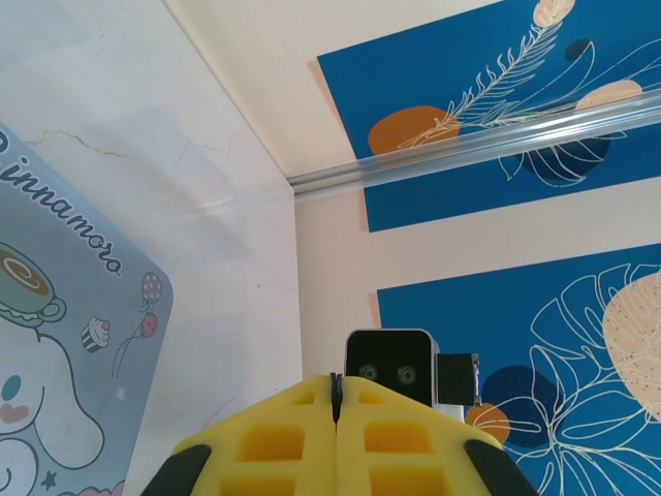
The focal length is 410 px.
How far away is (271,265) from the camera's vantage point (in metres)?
0.589

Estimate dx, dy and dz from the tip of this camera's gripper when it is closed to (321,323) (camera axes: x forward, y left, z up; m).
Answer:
(0.607, 0.018, -0.097)

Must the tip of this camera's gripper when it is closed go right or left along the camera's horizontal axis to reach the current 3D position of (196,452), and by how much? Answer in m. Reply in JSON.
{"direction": "left", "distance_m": 0.022}

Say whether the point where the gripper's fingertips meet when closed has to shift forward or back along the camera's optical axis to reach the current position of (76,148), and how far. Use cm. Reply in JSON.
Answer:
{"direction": "forward", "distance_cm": 18.5}

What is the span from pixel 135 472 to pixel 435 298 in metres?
0.506

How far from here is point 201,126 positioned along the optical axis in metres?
0.465

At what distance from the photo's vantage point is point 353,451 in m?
0.061

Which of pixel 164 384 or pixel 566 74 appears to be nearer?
pixel 164 384

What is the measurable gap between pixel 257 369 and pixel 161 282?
194 mm

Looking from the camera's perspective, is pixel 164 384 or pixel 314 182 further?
pixel 314 182

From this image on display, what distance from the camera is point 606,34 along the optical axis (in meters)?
0.560

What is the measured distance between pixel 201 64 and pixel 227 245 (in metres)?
0.227

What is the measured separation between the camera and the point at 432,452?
0.206 feet

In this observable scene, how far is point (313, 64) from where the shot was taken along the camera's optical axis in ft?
1.861

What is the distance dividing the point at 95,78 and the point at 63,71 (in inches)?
1.21

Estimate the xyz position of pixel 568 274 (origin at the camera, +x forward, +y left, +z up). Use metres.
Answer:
(0.629, -0.370, -0.042)

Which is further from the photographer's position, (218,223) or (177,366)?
(218,223)

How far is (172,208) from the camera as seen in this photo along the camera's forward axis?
37.9 cm

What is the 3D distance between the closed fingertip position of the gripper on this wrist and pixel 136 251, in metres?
0.271

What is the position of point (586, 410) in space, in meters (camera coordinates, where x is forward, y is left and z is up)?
(0.553, -0.351, -0.225)

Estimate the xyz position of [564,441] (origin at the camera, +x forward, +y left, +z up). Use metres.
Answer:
(0.546, -0.317, -0.264)

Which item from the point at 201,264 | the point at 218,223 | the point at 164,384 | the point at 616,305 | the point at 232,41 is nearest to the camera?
the point at 164,384

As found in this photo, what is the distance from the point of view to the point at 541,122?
0.705m

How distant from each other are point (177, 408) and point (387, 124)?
21.55 inches

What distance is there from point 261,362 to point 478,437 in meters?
0.460

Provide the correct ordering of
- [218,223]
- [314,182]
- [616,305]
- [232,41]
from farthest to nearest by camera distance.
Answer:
1. [314,182]
2. [616,305]
3. [232,41]
4. [218,223]

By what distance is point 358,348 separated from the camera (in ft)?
0.652
